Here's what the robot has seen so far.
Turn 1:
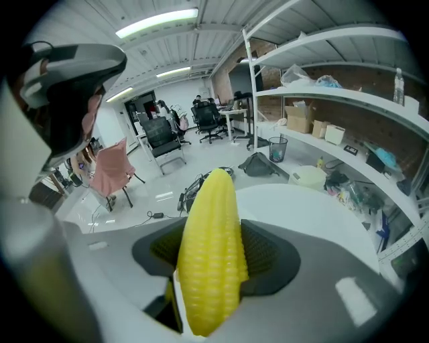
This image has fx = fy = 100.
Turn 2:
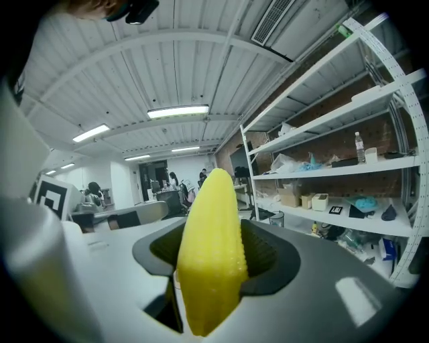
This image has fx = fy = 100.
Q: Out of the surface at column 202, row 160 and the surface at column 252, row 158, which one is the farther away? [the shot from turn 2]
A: The surface at column 202, row 160.
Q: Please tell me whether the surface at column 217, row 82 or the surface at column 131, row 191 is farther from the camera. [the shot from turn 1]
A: The surface at column 217, row 82.
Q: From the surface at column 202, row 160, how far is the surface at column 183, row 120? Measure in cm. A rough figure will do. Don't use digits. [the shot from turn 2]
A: Three hundred fourteen centimetres.
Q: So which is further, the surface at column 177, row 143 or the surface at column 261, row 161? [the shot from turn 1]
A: The surface at column 177, row 143.
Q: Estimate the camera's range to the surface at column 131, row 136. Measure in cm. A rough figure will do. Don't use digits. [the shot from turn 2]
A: Two hundred fifty-six centimetres.
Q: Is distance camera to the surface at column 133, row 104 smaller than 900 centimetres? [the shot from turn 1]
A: Yes.
